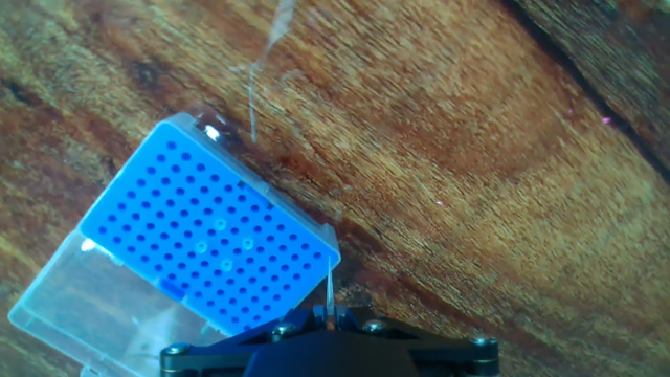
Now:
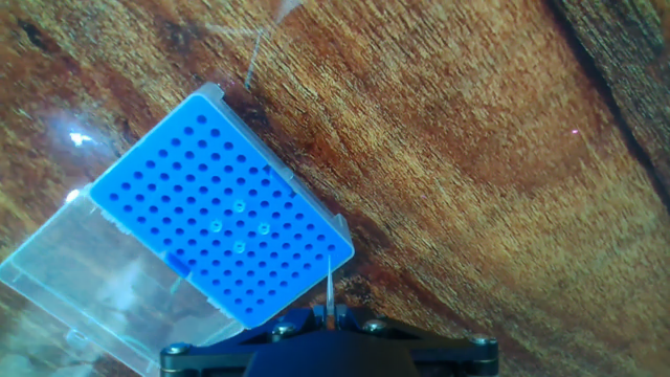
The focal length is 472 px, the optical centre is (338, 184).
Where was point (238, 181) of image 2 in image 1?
[215, 200]
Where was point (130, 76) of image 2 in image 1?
[108, 118]
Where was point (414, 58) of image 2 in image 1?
[370, 61]
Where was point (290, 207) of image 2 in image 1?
[270, 220]
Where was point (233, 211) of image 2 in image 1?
[216, 230]
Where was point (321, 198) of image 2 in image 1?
[306, 210]
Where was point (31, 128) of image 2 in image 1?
[27, 178]
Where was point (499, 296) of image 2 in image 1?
[504, 290]
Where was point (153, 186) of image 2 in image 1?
[137, 216]
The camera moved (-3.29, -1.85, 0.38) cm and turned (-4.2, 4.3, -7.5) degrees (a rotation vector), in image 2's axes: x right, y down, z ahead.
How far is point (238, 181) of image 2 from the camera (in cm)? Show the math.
Match in image 1: (215, 200)
Lens distortion: small
Without the rotation = (215, 200) rotated by (4.2, -4.3, 7.5) degrees = (177, 146)
Disparity in x = 177 − 238 = -61 px
Pixels from centre = 177 − 338 = -161 px
Depth = (focal length × move right − pixels from centre × move ahead) ÷ disparity = (472 × (-3.29) − (-161) × 0.38) ÷ (-61) = (-1552.88 − (-61.18)) ÷ (-61) = -1491.7 ÷ (-61) = 24.5 cm
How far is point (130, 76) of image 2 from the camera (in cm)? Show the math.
Match in image 1: (108, 118)
Lens distortion: small
Without the rotation = (108, 118) rotated by (4.2, -4.3, 7.5) degrees = (72, 45)
Disparity in x = 72 − 130 = -58 px
Pixels from centre = 72 − 338 = -266 px
Depth = (focal length × move right − pixels from centre × move ahead) ÷ disparity = (472 × (-3.29) − (-266) × 0.38) ÷ (-58) = (-1552.88 − (-101.08)) ÷ (-58) = -1451.8 ÷ (-58) = 25.0 cm
